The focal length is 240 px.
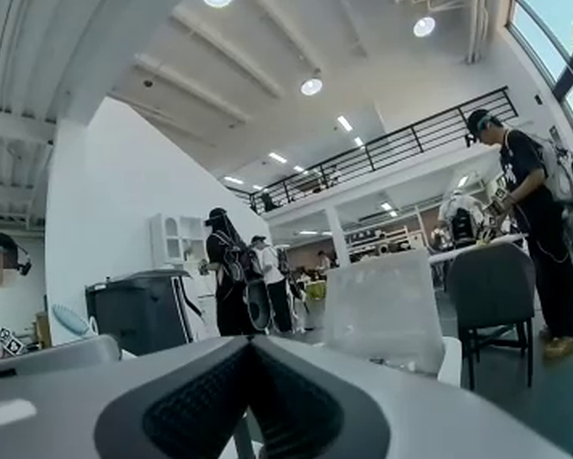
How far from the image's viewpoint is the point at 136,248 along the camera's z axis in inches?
97.54

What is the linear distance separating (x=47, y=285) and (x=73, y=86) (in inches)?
59.33

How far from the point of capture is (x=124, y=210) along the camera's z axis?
2428 millimetres

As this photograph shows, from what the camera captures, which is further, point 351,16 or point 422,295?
point 351,16

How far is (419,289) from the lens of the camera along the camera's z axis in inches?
31.82

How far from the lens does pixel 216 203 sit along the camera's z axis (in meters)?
3.963

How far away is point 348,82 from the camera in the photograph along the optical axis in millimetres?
5757

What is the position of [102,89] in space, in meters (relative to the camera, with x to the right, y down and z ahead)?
(-1.256, -0.976, 1.244)

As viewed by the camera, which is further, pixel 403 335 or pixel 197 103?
pixel 197 103

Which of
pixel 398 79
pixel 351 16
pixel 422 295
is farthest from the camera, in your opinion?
pixel 398 79

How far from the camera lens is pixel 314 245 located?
8.008 metres

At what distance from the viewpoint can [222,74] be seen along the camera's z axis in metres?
5.335

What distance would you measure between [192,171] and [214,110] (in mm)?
3627

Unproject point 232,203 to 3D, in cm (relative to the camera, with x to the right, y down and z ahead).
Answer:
(-98.5, -47.3, 436.7)

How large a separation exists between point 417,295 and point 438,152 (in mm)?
5256

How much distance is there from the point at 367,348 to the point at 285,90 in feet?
23.170

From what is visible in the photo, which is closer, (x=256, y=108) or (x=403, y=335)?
(x=403, y=335)

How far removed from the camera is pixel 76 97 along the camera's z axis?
1218 millimetres

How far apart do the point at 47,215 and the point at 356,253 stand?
6.552 meters

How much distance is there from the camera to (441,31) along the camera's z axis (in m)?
4.219

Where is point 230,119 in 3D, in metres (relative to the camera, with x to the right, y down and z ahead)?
(-1.647, -3.359, 6.879)

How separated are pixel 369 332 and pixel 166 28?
19.560 ft

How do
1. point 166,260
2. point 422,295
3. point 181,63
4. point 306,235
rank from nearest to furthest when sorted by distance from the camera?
point 422,295 → point 166,260 → point 181,63 → point 306,235
